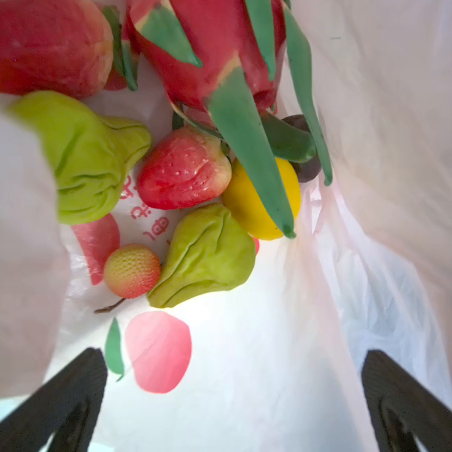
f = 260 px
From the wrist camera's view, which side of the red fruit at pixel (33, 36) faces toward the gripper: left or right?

right

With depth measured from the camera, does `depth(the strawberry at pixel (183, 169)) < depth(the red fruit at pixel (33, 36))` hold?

no

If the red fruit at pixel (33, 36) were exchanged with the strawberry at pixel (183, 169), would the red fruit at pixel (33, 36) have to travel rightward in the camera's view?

yes

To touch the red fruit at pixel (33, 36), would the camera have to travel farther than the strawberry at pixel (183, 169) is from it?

no

